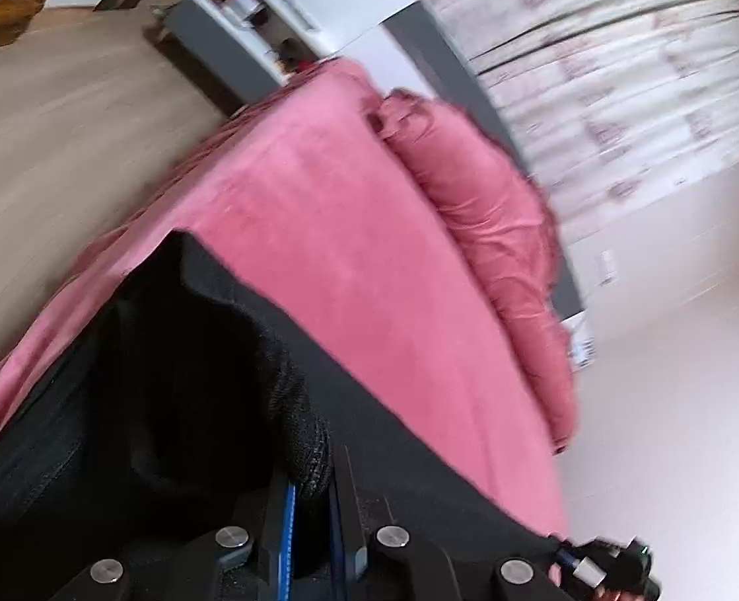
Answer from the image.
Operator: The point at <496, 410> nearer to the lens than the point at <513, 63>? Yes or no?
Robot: Yes.
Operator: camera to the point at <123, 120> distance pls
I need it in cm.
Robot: It's roughly 89.3 centimeters from the lens.
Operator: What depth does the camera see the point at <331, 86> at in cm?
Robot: Looks like 95.9 centimeters.
